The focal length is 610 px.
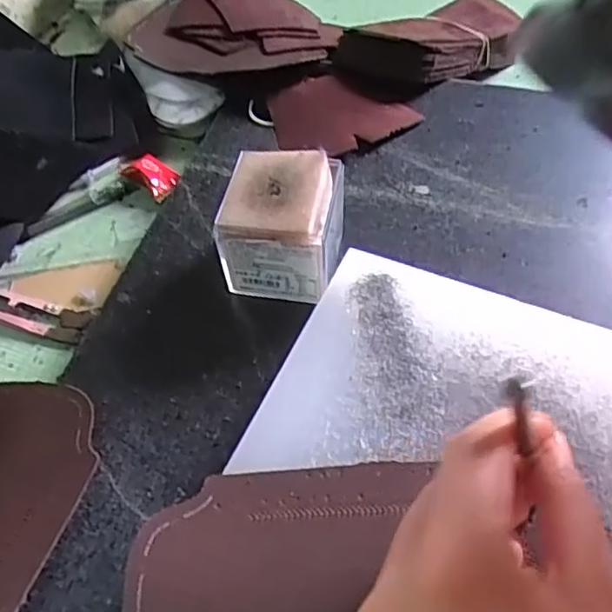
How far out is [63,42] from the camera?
1.751 ft

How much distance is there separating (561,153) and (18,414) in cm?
34.3

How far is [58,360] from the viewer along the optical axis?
0.34m

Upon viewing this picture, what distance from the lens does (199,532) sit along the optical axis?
228mm

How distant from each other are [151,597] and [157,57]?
1.208ft

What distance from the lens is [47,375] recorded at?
1.122ft

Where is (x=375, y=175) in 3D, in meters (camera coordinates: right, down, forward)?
(0.043, -0.081, 0.380)

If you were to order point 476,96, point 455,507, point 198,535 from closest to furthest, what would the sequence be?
point 455,507 < point 198,535 < point 476,96

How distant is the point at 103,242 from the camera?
1.284 ft

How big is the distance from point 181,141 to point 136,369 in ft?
0.66

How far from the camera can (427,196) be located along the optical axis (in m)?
0.37

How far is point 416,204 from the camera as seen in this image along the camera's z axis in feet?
1.20

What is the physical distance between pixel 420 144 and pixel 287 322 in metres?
0.16

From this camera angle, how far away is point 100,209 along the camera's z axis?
407 mm

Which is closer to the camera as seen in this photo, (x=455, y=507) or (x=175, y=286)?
(x=455, y=507)

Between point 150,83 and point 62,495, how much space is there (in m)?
0.30

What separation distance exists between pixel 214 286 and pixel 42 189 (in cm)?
15.9

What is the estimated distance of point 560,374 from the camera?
0.26 m

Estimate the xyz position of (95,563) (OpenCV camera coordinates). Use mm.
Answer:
(-88, 107, 256)

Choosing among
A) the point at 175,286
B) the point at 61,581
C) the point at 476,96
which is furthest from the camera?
the point at 476,96

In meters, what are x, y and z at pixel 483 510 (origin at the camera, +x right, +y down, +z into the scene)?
(0.044, 0.051, 0.154)

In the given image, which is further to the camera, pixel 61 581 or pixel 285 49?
pixel 285 49

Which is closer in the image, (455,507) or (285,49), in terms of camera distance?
(455,507)
